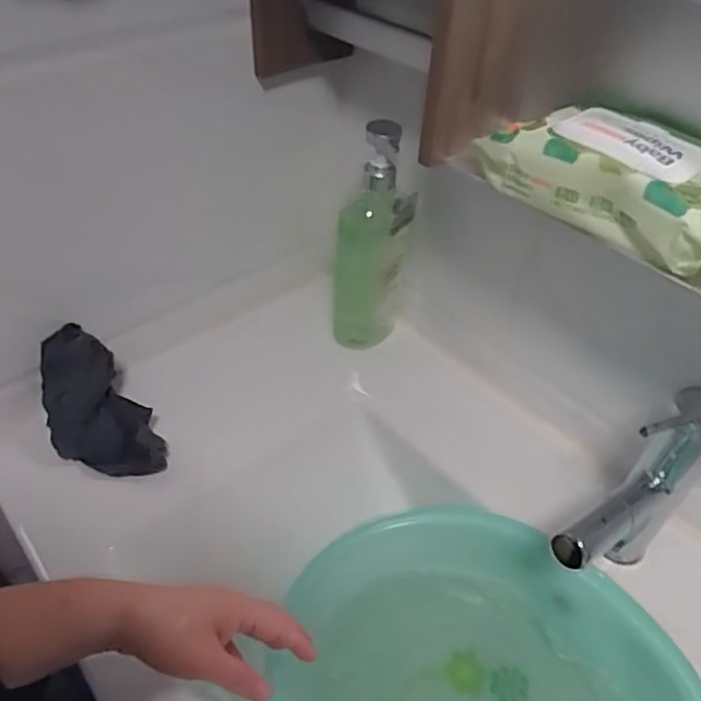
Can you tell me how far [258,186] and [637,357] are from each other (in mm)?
471

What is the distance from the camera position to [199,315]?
2.499ft

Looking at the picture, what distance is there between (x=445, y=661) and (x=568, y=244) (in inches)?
17.16

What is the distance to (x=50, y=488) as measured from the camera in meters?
0.625

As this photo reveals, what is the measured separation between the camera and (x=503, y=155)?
1.470ft

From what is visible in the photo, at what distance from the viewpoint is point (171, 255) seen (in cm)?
72.1

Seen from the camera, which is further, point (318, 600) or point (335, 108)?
point (335, 108)

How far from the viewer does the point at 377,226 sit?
697 millimetres

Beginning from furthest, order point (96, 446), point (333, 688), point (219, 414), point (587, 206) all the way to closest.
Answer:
point (219, 414) → point (96, 446) → point (333, 688) → point (587, 206)

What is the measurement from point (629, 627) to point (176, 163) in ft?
2.069

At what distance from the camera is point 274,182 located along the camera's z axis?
0.774 metres

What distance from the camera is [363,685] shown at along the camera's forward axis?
580 millimetres

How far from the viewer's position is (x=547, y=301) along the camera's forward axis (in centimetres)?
67.0

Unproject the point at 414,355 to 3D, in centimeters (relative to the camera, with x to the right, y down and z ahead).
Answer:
(8.1, 0.7, 79.0)

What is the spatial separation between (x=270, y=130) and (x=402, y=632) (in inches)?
22.23

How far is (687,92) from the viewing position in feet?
1.502

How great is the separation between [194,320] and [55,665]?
42.7 centimetres

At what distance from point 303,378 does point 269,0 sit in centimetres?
40.8

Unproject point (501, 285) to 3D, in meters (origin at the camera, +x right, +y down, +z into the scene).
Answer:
(0.170, -0.074, 0.700)

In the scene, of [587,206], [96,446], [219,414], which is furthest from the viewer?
[219,414]

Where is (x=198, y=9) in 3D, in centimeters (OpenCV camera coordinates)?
(-14.0, -31.5, 57.3)

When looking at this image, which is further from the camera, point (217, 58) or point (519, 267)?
point (519, 267)

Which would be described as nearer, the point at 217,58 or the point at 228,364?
the point at 217,58
